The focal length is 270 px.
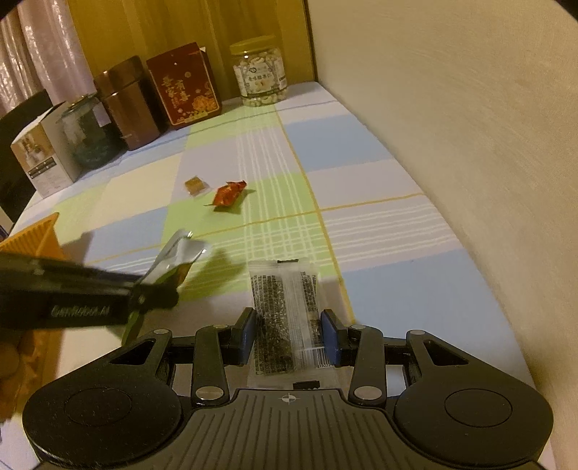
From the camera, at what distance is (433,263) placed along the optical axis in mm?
205

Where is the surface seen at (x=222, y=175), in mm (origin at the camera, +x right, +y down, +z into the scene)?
(-85, -98, 341)

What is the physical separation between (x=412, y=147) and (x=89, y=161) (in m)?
0.624

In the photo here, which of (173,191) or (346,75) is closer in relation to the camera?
(173,191)

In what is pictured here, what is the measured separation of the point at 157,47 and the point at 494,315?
0.707 m

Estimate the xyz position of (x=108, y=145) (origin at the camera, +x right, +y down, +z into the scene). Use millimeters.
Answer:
(-395, -232, 470)

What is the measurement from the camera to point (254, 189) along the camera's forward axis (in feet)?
1.011

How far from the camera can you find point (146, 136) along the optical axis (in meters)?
0.476

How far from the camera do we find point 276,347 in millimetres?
130

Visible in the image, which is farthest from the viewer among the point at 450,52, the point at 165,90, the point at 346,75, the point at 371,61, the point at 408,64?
the point at 165,90

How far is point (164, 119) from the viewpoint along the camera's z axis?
502 millimetres

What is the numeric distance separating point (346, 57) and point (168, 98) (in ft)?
1.126

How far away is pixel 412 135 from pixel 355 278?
0.177 m

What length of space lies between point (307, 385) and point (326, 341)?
2.8 centimetres

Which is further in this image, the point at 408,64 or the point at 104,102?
the point at 104,102

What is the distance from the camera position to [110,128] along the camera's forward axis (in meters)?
0.458

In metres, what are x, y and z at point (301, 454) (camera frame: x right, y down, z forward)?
(0.003, 0.038, 0.039)

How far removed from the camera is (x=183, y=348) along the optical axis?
3.31 inches

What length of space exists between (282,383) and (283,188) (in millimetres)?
223

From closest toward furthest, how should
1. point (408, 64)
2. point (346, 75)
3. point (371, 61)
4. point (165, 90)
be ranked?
point (408, 64)
point (371, 61)
point (346, 75)
point (165, 90)

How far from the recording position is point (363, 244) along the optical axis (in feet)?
0.758

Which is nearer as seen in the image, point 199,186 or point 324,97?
point 199,186

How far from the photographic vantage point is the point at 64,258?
11.80 inches
